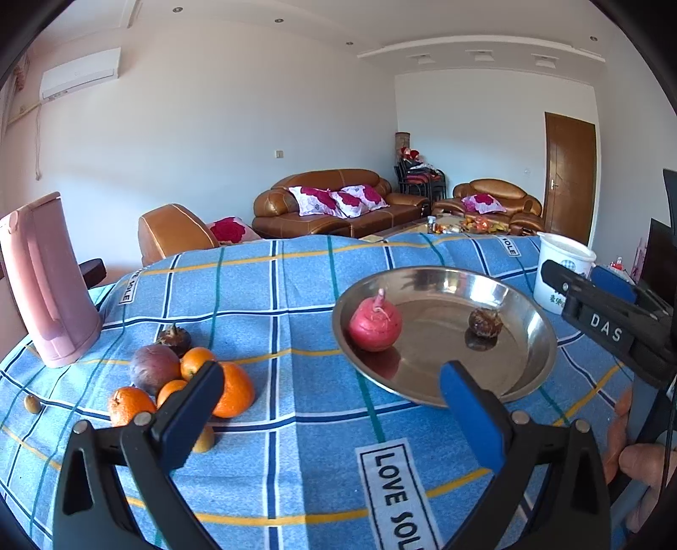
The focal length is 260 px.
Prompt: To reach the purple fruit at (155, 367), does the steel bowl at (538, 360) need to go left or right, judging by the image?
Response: Left.

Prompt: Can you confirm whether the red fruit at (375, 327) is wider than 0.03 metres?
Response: Yes.

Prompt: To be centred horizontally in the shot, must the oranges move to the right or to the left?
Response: Right.

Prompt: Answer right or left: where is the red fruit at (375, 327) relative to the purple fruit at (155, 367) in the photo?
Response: Right.

